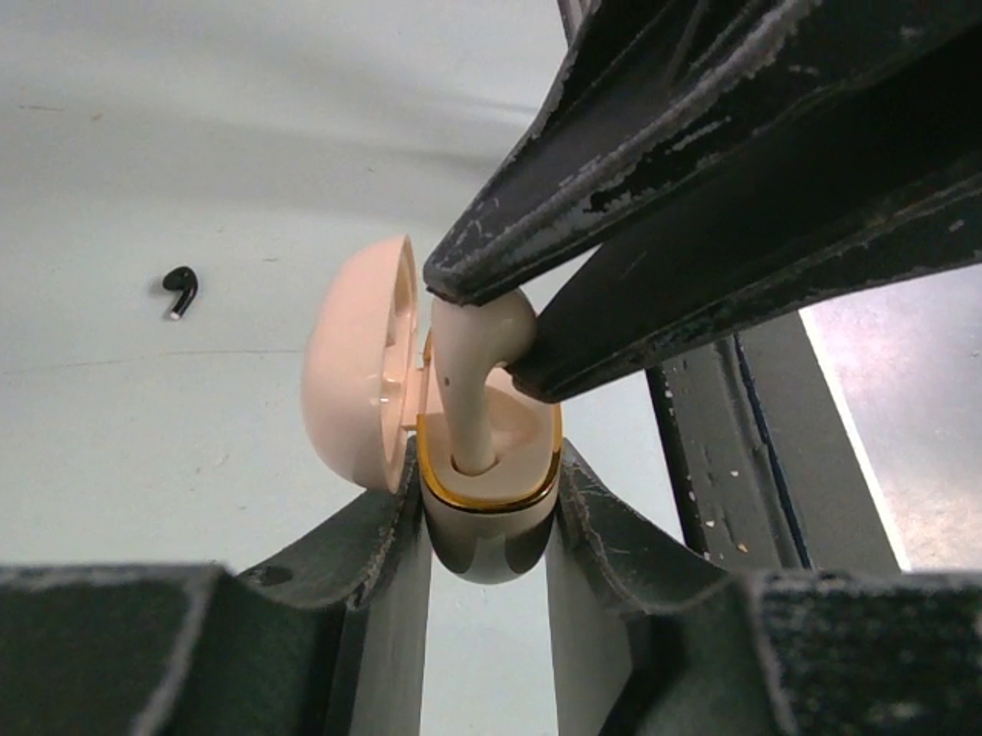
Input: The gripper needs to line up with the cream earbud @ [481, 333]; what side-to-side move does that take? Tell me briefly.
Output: Estimate: 0.1 centimeters left.
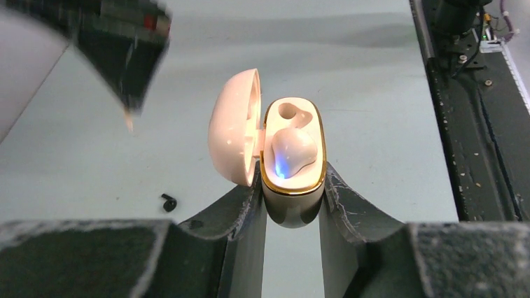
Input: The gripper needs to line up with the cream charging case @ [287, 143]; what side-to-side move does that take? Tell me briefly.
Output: Estimate: 0.2 centimeters left.
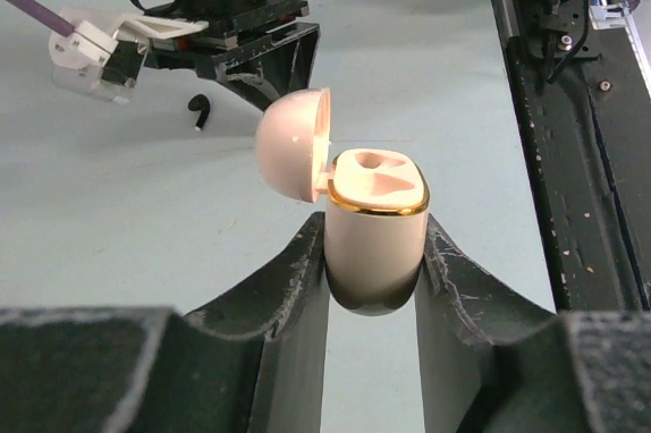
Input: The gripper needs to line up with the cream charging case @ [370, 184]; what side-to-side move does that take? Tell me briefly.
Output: Estimate: 0.1 centimeters left.
